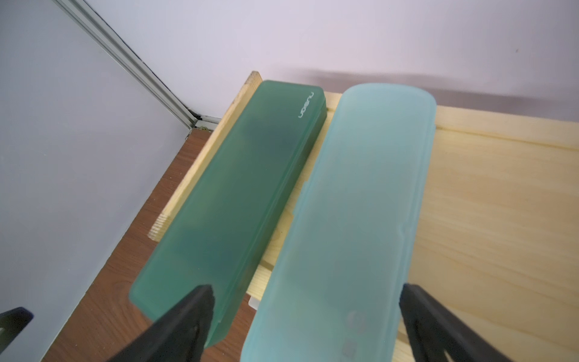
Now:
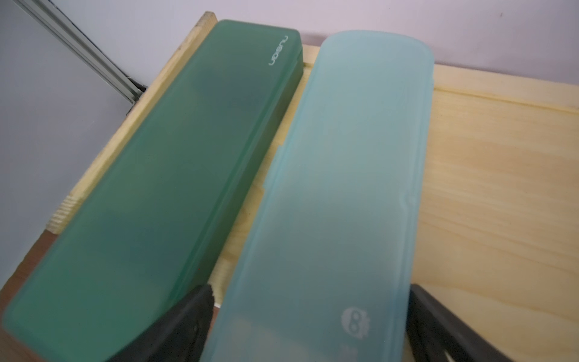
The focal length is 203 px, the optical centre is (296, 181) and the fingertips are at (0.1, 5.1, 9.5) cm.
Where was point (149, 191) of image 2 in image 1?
[213, 214]
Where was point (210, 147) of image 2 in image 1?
[255, 181]
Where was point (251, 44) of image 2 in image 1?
[286, 97]
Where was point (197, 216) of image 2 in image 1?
[245, 233]
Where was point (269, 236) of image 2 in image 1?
[296, 253]
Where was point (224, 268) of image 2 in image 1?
[263, 274]
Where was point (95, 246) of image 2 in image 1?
[181, 252]
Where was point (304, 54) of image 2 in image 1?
[327, 102]
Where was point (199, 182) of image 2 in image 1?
[247, 207]
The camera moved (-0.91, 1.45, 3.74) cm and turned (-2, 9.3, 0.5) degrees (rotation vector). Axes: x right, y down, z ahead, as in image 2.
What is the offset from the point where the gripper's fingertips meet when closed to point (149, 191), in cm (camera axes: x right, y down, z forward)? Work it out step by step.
Match in image 1: (213, 214)
Lens distortion: small
Corrected for the turn = (213, 214) rotated by (2, -9.3, -0.5) degrees = (172, 210)
Parallax in x = 172 − 149 = 23 px
Pixels from centre = 172 − 296 = -124 px
Depth = (focal length × move right − pixels from centre × move ahead) ÷ parallax = (203 × (-0.91) − (-124) × 3.74) ÷ 23 = (-184.73 − (-463.76)) ÷ 23 = 279.03 ÷ 23 = 12.1 cm
Right of the camera = (x − centre x) × depth ÷ focal length = (149 − 296) × 12.1 ÷ 203 = -8.8 cm
Down from the camera = (y − centre y) × depth ÷ focal length = (191 − 181) × 12.1 ÷ 203 = 0.6 cm
Offset = (right, down, depth) − fingertips = (-8.8, 0.6, 12.1) − (0.1, 5.1, 9.5) = (-8.9, -4.5, 2.6) cm
Is that point where the fingertips would close? no
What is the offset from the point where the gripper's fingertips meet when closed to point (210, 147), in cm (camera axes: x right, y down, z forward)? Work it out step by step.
Match in image 1: (255, 181)
Lens distortion: small
Corrected for the turn = (255, 181) rotated by (2, -9.3, -0.5) degrees = (219, 174)
Parallax in y = 174 − 147 = 27 px
Pixels from centre = 174 − 181 = -7 px
Depth = (focal length × move down − pixels from centre × move ahead) ÷ parallax = (203 × 1.45 − (-7) × 3.74) ÷ 27 = (294.35 − (-26.18)) ÷ 27 = 320.53 ÷ 27 = 11.9 cm
Right of the camera = (x − centre x) × depth ÷ focal length = (210 − 296) × 11.9 ÷ 203 = -5.0 cm
Down from the camera = (y − centre y) × depth ÷ focal length = (147 − 181) × 11.9 ÷ 203 = -2.0 cm
Offset = (right, down, depth) − fingertips = (-5.0, -2.0, 11.9) − (0.1, 5.1, 9.5) = (-5.1, -7.1, 2.4) cm
Is that point where the fingertips would close? no
